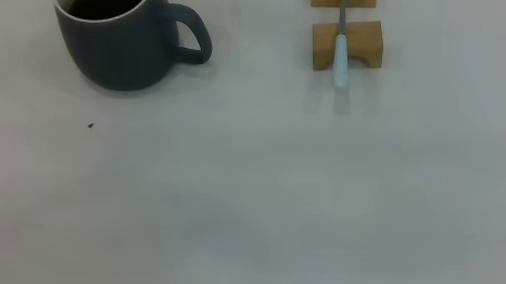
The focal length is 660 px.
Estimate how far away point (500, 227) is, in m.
0.51
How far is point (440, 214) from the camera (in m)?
0.51
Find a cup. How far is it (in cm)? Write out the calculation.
Position in the image: (114, 48)
Opposite edges: (66, 44), (168, 0)
Apparent span = √((168 − 66)² + (44 − 0)²) = 111 px
Physical span ≈ 9.0 cm
Depth = focal length × physical span ÷ apparent span = 660 × 9.0 ÷ 111 = 53.5 cm
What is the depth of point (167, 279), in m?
0.49
